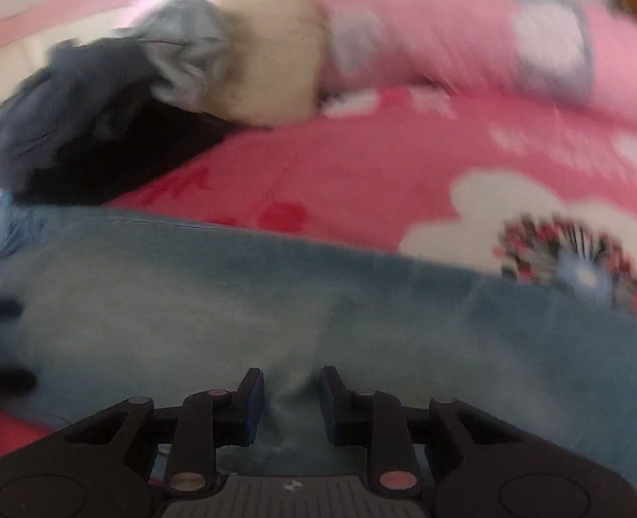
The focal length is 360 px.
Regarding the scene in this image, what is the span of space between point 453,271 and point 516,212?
0.426 ft

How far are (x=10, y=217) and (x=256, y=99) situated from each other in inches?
14.94

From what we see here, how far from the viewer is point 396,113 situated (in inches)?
18.36

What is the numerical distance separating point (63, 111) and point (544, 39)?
0.661m

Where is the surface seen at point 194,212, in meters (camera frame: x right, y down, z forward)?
(-0.115, -0.045, 0.325)

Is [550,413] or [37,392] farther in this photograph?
[37,392]

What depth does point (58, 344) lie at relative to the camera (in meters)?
0.162

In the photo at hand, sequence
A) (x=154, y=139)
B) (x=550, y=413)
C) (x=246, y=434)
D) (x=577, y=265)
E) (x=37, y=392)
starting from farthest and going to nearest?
(x=154, y=139) → (x=577, y=265) → (x=37, y=392) → (x=550, y=413) → (x=246, y=434)

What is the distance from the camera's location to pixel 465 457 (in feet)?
0.201

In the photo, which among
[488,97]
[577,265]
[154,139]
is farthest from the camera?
[488,97]

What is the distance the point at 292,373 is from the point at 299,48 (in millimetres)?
506

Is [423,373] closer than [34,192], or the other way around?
[423,373]

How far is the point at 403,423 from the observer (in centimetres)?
8.0

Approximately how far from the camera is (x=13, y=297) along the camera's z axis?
0.216 m

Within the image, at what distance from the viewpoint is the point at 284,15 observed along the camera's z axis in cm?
47.9

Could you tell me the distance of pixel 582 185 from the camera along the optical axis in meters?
0.276

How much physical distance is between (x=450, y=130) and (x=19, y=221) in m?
0.541

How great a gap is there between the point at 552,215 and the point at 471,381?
191 mm

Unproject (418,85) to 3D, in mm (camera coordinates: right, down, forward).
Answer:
(171, -292, 543)

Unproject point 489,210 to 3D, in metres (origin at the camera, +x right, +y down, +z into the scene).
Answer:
(0.135, -0.040, 0.260)

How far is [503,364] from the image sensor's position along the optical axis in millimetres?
134

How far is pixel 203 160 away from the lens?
440mm

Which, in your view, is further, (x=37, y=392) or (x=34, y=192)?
(x=34, y=192)
